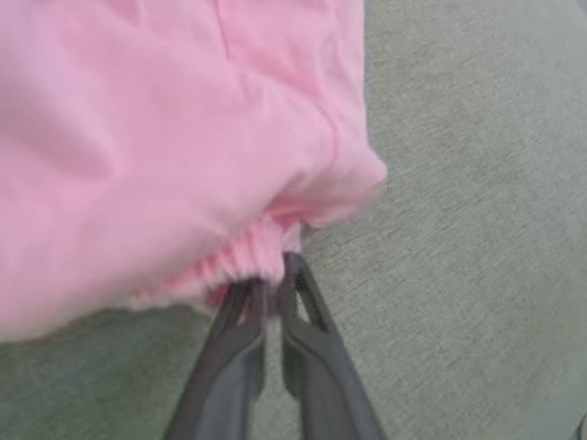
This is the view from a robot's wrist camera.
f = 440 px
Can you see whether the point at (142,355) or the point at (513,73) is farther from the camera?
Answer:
the point at (513,73)
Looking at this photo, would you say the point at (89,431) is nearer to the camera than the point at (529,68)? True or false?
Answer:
true
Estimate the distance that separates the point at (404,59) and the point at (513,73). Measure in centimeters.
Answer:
around 8.3 centimetres
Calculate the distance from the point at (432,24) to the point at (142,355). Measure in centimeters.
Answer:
around 20.5 centimetres
